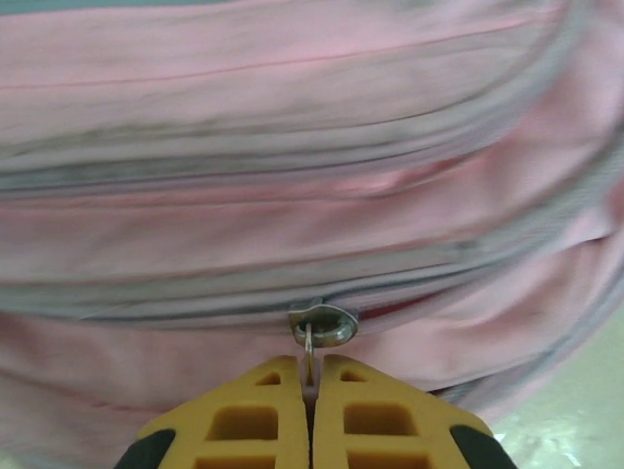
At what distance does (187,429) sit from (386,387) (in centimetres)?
3.4

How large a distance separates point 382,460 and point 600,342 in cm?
21.1

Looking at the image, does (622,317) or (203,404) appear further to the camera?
(622,317)

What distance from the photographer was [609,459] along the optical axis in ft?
0.689

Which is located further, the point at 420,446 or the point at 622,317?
the point at 622,317

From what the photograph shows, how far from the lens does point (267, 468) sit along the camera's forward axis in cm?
6.0

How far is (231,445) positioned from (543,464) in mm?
205

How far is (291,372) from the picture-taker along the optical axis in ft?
0.276

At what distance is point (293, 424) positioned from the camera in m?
0.067

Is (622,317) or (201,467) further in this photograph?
(622,317)

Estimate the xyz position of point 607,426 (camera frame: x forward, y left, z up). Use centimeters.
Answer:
(21.3, -14.4, -9.4)

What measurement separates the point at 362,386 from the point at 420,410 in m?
0.012

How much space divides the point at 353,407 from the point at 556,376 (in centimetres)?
18.6

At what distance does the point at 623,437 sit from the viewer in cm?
21.2

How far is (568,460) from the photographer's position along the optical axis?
0.682 feet

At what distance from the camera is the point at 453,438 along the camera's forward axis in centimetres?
6.1

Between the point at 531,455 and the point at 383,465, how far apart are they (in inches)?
7.39

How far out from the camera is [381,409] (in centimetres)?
7.3

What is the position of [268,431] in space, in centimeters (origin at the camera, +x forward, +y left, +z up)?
(7.4, 0.7, -3.4)

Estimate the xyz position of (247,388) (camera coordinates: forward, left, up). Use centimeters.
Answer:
(7.8, 1.2, -2.8)

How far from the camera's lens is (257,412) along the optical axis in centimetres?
7.3
